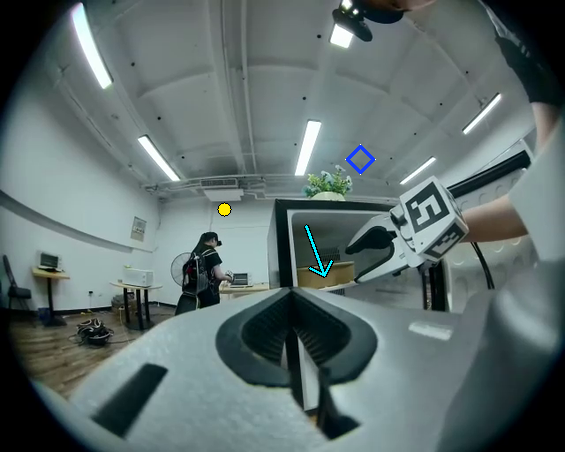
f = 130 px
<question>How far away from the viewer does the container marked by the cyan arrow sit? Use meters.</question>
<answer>0.26</answer>
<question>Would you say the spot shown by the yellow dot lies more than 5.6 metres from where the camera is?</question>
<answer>Nope.</answer>
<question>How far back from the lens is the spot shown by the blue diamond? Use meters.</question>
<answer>3.26</answer>
